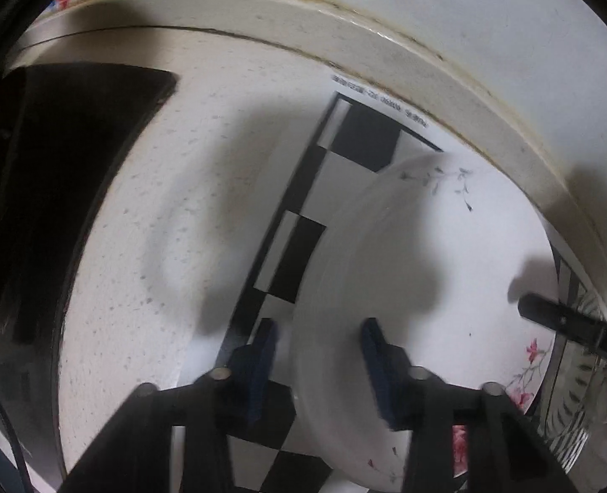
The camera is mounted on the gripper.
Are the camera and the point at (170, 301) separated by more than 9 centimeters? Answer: yes
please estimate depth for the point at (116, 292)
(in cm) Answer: 14.7 centimeters
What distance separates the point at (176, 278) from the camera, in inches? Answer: 6.1 inches
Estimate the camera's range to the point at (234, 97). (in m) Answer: 0.175 meters
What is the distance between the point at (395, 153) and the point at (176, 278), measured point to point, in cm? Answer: 17.8 centimeters
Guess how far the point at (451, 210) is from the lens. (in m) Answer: 0.169 meters
